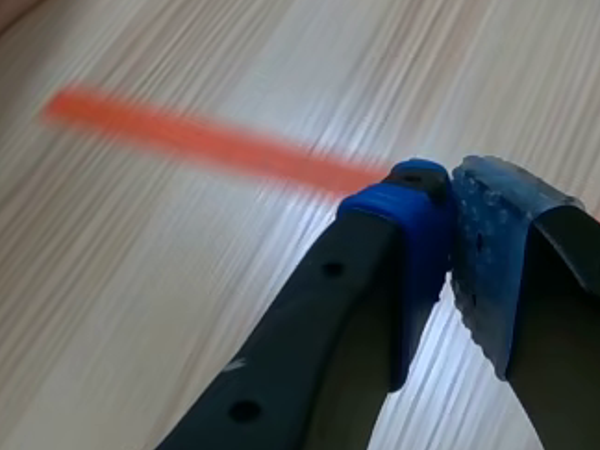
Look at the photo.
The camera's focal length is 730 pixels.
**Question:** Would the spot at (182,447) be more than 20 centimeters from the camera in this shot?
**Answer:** no

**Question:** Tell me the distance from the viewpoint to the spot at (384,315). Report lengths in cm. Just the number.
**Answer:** 10.0

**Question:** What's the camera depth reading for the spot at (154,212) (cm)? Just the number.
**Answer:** 30.8

